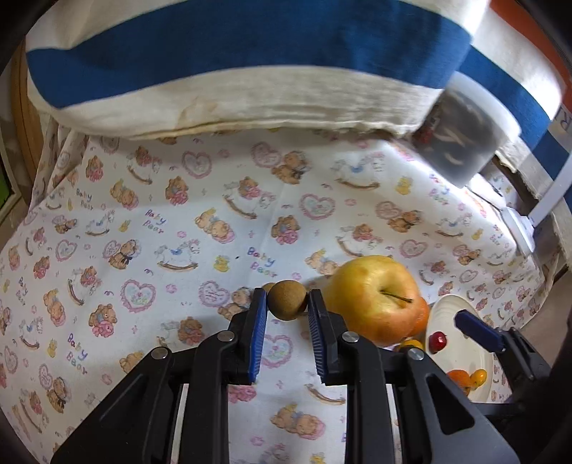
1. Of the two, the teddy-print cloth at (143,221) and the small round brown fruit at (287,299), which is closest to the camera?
the small round brown fruit
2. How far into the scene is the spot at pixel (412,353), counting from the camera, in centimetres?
about 6.2 cm
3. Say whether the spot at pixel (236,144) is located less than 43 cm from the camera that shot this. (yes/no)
yes
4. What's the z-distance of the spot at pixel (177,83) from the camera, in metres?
about 0.106 m
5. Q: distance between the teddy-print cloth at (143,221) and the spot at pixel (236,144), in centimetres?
about 13.7 cm
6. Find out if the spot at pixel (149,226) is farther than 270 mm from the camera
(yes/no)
no
